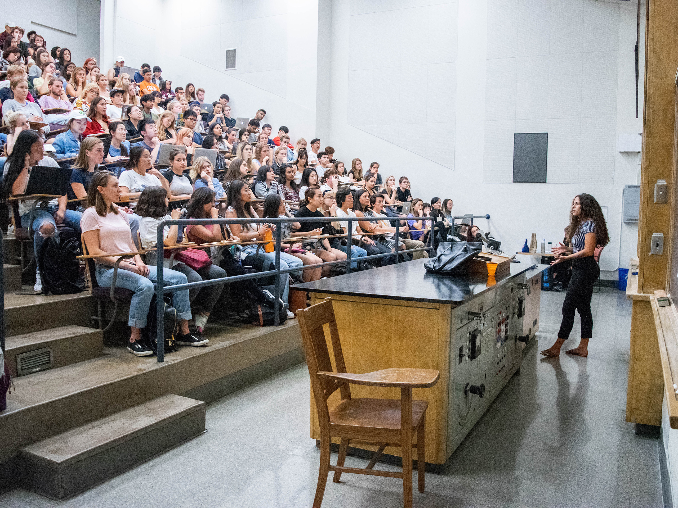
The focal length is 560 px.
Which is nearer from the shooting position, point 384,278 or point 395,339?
point 395,339

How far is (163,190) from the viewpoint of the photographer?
4019 millimetres

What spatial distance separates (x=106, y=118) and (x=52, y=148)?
1923 mm

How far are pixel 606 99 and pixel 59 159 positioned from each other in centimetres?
906

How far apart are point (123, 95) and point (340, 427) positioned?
8.14m

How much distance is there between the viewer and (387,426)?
224 cm

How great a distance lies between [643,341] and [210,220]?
2.77 metres

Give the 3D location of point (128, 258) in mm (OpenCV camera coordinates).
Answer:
(-1438, 28, 3868)

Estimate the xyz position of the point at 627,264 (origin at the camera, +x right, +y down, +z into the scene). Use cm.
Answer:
(520, 18, 1006)

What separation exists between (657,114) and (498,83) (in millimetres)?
8428

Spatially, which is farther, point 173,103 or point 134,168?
point 173,103

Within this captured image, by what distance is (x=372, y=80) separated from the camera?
12090mm

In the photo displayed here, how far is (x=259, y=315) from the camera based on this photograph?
4.55 metres

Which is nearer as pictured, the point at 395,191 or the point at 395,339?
the point at 395,339

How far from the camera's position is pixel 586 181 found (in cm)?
1031

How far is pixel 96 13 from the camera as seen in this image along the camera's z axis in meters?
14.4

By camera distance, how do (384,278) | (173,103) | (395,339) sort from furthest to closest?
(173,103)
(384,278)
(395,339)

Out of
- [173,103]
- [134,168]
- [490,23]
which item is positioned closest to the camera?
[134,168]

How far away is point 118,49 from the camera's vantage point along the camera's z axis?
12.7 m

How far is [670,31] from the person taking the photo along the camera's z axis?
2916 mm

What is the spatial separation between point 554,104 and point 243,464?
9621mm

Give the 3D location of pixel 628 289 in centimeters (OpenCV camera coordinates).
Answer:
(167, 21, 322)

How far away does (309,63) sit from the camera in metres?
12.2
